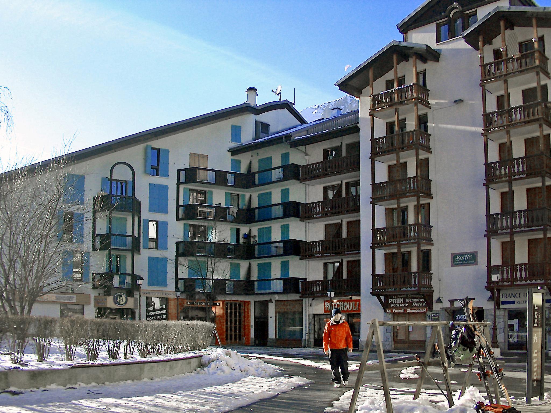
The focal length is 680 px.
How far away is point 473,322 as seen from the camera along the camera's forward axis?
11.1 meters

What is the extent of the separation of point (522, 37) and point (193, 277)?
24992 mm

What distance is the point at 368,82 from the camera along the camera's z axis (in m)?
40.0

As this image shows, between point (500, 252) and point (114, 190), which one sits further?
point (114, 190)

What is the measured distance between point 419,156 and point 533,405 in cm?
2612

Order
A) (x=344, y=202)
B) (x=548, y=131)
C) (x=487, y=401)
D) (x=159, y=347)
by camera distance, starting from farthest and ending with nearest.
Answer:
(x=344, y=202), (x=548, y=131), (x=159, y=347), (x=487, y=401)

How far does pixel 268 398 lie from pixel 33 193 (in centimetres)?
1408

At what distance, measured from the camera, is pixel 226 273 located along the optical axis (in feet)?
152

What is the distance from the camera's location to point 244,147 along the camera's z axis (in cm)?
4775

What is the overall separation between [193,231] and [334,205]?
10618mm

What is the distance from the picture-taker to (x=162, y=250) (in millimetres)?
45375

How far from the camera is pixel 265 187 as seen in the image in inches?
1858

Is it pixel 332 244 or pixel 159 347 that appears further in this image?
pixel 332 244

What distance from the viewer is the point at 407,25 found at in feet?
127

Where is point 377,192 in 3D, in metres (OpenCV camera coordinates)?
(5.56, -0.78, 37.09)

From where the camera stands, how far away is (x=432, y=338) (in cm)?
1105

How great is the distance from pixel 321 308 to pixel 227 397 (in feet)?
96.7

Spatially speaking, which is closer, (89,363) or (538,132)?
(89,363)

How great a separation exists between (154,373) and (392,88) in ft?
89.3

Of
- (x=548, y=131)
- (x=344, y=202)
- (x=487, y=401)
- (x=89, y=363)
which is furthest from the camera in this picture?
(x=344, y=202)

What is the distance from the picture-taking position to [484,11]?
116ft

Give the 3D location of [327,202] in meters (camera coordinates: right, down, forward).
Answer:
(3.19, -0.26, 41.91)

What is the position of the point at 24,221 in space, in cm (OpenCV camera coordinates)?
(-809, 48, 2202)
